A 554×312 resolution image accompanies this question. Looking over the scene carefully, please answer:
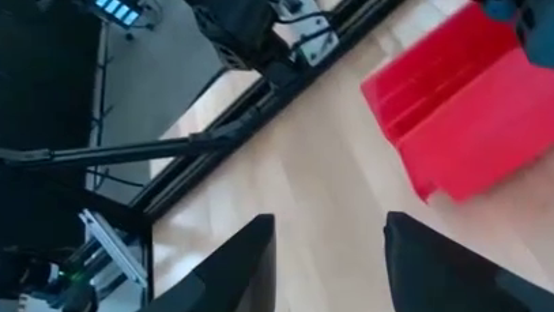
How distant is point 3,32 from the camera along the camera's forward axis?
10.825ft

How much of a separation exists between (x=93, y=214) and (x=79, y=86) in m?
3.215

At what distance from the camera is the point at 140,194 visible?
76.6 cm

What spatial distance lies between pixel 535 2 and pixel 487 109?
0.257ft

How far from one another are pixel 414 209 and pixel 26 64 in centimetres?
356.8

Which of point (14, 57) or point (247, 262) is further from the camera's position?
point (14, 57)

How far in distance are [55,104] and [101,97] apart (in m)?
0.450

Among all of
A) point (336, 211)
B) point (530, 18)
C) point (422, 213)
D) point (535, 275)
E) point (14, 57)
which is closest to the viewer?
point (530, 18)

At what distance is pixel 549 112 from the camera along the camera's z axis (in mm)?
305

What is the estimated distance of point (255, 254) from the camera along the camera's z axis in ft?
0.262

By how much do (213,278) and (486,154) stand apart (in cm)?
30.7

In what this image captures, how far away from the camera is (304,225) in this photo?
0.508 m

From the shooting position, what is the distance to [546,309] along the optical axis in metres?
0.060

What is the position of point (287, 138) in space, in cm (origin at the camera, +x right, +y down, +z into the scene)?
(1.5, -2.4, 59.8)

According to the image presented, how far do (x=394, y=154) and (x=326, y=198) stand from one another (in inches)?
3.65

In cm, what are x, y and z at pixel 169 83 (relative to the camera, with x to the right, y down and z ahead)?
(-69.1, -46.5, 289.7)

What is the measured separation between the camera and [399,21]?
0.545m

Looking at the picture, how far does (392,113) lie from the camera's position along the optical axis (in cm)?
38.9

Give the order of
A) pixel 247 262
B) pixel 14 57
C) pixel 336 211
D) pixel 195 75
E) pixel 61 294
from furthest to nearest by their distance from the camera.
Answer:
1. pixel 14 57
2. pixel 195 75
3. pixel 61 294
4. pixel 336 211
5. pixel 247 262

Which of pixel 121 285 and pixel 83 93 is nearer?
pixel 121 285

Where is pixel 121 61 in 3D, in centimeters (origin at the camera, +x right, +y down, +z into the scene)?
(-132.1, -80.1, 383.7)

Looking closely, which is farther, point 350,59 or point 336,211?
point 350,59

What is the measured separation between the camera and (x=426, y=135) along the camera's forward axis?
31.1 centimetres
